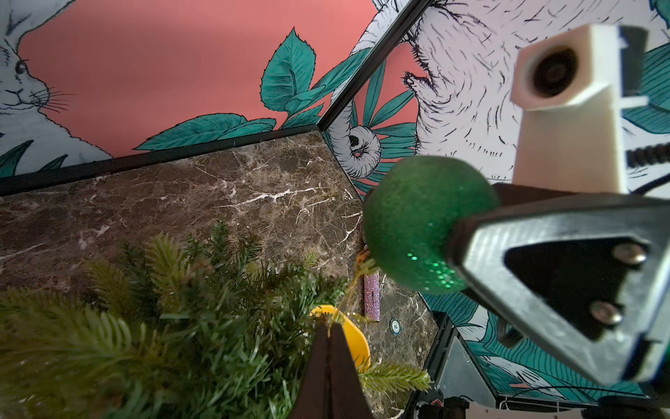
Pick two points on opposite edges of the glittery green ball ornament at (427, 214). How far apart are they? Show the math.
Physical span ≈ 4.9 cm
Endpoints: (399, 283), (451, 157)
Apparent span = sqrt((451 - 399)^2 + (283 - 157)^2) = 136 px
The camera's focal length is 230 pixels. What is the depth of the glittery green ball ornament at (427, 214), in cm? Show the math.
Depth = focal length * physical span / apparent span = 230 * 4.9 / 136 = 8.3 cm
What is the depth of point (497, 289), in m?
0.07
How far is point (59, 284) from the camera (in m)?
0.32
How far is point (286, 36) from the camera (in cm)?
44.5
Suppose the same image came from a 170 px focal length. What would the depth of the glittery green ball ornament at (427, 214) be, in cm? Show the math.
Depth = focal length * physical span / apparent span = 170 * 4.9 / 136 = 6.1 cm
